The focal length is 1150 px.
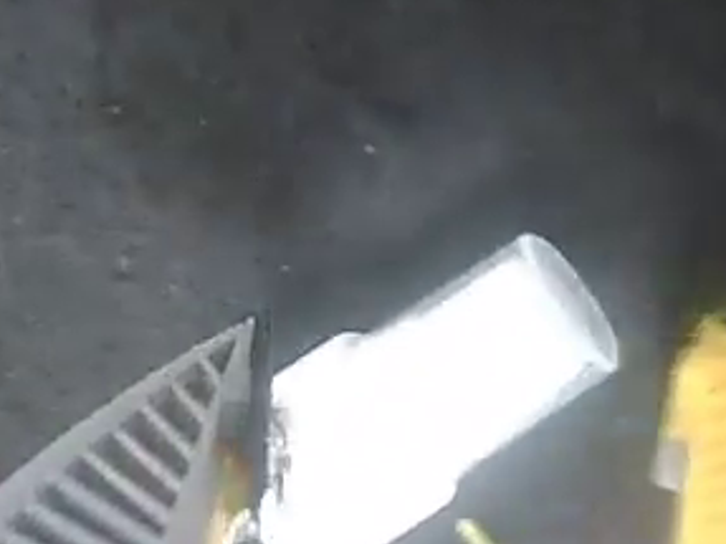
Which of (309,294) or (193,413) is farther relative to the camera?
(309,294)

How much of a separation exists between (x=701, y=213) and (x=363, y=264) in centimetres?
4.1

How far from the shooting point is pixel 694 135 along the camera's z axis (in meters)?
0.127

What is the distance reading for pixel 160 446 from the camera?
112 millimetres

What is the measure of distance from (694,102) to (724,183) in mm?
10

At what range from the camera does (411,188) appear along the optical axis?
13.7 cm

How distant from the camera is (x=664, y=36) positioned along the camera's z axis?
0.124m

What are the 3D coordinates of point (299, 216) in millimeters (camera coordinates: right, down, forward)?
(-8, -7, 143)

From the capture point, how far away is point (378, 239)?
0.465ft

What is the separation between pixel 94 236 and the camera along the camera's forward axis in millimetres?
151

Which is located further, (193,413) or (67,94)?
(67,94)

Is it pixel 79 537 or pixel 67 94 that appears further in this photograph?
pixel 67 94

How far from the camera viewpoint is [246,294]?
0.491 feet

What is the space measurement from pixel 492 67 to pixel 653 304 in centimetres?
3.5

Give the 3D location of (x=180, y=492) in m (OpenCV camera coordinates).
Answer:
(-0.017, 0.020, 0.107)

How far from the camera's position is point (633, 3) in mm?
123

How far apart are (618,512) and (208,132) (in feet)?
0.236

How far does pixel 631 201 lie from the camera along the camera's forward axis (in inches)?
5.21

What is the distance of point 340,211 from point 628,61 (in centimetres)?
3.9

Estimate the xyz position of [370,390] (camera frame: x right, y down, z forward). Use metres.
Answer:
(0.001, 0.014, 0.136)
